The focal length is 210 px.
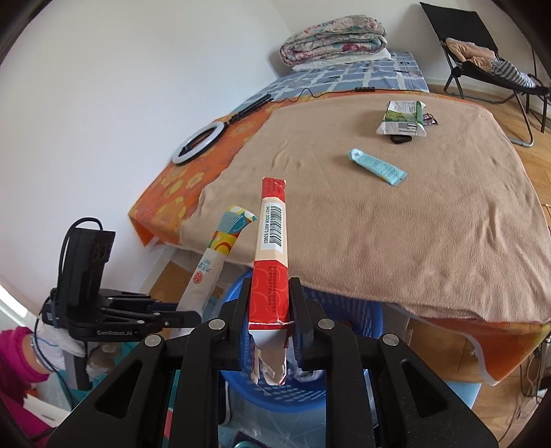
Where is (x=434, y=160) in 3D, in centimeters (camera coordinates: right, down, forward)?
(26.5, -11.2, 25.6)

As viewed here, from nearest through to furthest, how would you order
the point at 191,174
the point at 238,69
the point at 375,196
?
the point at 375,196 < the point at 191,174 < the point at 238,69

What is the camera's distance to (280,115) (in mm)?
580

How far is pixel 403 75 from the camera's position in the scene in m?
0.579

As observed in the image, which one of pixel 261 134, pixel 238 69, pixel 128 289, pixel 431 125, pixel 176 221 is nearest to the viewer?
pixel 431 125

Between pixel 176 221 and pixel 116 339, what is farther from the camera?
pixel 176 221

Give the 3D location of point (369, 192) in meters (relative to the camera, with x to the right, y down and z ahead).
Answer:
(0.138, -0.051, 0.273)

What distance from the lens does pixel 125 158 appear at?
2.200 feet

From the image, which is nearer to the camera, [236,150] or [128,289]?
[236,150]

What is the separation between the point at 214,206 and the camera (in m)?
0.410

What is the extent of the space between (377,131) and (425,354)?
489mm

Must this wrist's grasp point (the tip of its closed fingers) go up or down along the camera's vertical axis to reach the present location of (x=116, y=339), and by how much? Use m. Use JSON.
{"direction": "down", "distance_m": 0.054}

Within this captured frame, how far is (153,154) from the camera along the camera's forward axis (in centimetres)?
76.8

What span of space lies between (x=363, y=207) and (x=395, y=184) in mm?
64

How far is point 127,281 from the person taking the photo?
0.757 metres

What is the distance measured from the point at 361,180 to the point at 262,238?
0.760 feet

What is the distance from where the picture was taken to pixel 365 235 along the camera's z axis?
0.787ft

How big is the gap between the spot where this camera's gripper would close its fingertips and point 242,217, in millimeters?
130

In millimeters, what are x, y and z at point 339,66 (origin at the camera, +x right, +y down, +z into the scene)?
(415, -989, 963)

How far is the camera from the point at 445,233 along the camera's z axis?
19.1 centimetres

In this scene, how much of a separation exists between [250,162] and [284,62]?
121.5cm

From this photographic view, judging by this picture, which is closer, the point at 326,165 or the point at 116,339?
the point at 116,339

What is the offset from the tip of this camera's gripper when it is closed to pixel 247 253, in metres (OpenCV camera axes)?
(-0.035, -0.003, 0.169)

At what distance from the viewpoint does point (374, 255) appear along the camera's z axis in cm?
22.0

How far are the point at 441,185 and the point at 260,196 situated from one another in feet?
0.977

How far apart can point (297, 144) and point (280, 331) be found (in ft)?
1.354

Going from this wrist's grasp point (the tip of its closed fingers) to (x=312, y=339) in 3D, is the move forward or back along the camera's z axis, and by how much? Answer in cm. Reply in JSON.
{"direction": "back", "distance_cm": 5.7}
